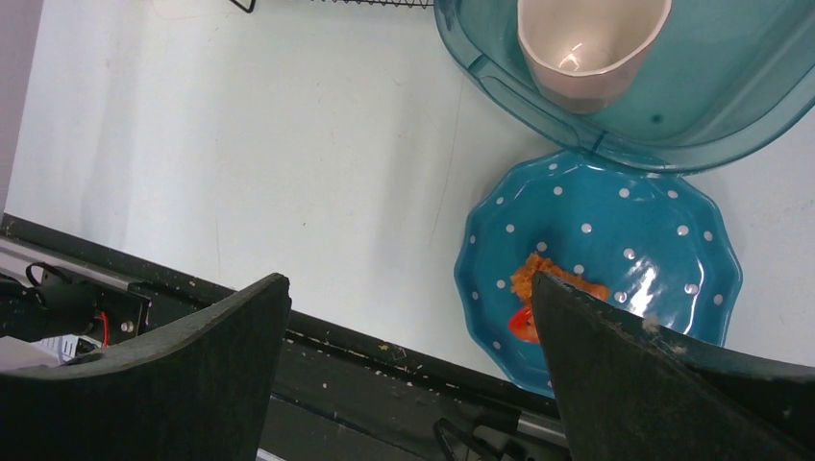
[request] State whether the fingertips appear to the right or left of the pink mug seen at [590, 39] in the image.
[reply] left
[request] quick one: does the pink mug seen at [590, 39] move right or left to get to the teal tub seen at [731, 86]?
[reply] right
[request] Horizontally in the frame, is the hand to the right or left of the blue plate seen at [615, 231]?
[reply] left
